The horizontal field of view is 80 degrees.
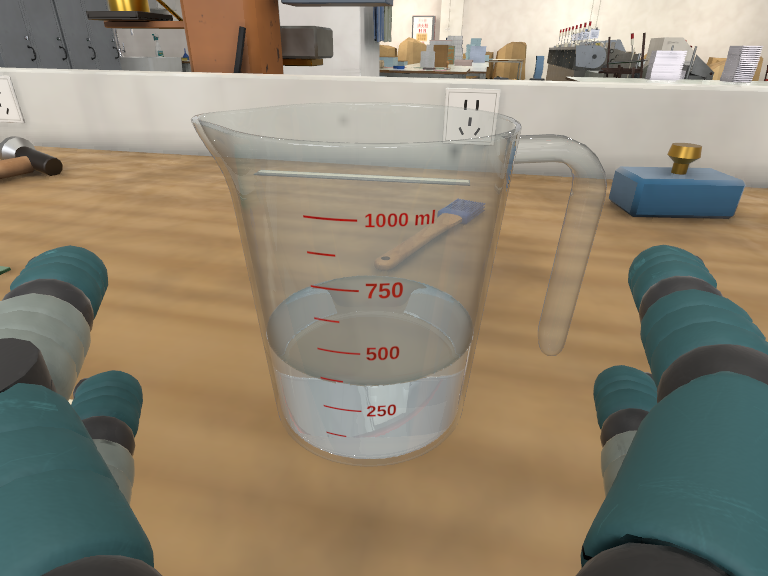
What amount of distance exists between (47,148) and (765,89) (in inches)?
45.32

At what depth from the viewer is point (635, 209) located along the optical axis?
0.529 meters

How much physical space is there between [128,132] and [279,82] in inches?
12.10

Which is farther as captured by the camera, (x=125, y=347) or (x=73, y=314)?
(x=125, y=347)

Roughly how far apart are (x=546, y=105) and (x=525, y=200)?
0.182m

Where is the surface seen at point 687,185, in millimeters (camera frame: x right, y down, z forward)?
(338, -114, 514)

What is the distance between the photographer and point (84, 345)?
0.088 meters

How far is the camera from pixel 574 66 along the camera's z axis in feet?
27.800

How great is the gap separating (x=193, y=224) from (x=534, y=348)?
37.7cm

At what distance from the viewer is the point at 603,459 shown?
0.110m

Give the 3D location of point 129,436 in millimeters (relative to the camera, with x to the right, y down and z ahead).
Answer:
(-62, 36, 113)

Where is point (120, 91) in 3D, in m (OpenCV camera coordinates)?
(-0.452, -0.337, 0.791)

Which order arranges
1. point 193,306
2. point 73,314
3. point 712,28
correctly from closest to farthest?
point 73,314 < point 193,306 < point 712,28

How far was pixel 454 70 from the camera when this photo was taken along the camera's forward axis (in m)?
4.266

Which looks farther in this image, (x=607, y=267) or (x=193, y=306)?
(x=607, y=267)

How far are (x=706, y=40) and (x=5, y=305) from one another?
17652 millimetres

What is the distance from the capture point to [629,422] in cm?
11.2

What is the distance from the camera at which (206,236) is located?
466 mm

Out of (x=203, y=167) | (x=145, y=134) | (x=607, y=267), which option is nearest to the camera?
(x=607, y=267)

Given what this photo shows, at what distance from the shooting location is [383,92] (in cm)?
70.8

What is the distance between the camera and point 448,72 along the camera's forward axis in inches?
160.89

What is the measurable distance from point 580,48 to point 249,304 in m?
9.742

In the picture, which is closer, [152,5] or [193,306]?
[193,306]
